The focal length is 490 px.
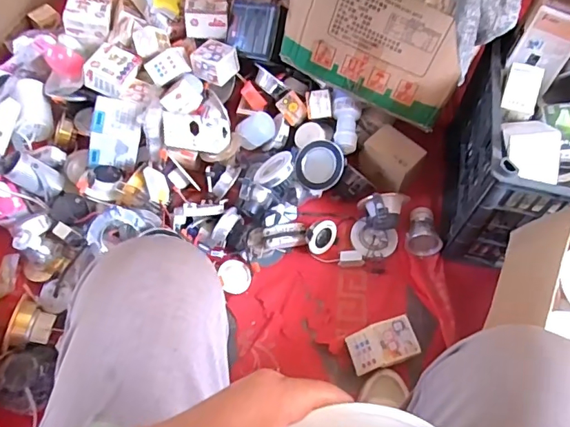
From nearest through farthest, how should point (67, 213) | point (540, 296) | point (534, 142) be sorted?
point (540, 296)
point (534, 142)
point (67, 213)

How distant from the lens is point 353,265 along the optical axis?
90.3 centimetres

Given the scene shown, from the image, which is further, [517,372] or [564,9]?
[564,9]

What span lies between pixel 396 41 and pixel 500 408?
24.57 inches

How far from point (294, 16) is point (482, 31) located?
1.130 feet

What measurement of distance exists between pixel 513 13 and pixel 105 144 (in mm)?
699

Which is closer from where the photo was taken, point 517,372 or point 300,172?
point 517,372

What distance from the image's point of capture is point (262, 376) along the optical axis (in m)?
0.23

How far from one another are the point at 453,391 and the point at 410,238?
1.680ft

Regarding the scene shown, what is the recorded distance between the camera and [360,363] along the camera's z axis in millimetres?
784

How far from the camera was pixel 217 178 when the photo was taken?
2.989 ft

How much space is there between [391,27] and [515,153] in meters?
0.29

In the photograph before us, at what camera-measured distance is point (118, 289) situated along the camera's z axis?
0.38 meters

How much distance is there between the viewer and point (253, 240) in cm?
91.8

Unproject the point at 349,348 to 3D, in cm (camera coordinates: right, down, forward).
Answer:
(10.7, 22.5, 80.3)

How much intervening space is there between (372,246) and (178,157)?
1.353ft

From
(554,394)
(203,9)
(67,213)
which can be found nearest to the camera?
(554,394)

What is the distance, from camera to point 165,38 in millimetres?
1029

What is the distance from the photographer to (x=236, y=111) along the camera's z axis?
1.02m

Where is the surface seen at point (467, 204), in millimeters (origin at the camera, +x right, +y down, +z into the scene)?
(318, -15, 827)

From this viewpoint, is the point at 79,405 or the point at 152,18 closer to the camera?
the point at 79,405

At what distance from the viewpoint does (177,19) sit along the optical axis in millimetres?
1036

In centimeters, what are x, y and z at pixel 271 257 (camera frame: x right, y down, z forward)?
(-2.5, 8.1, 90.8)
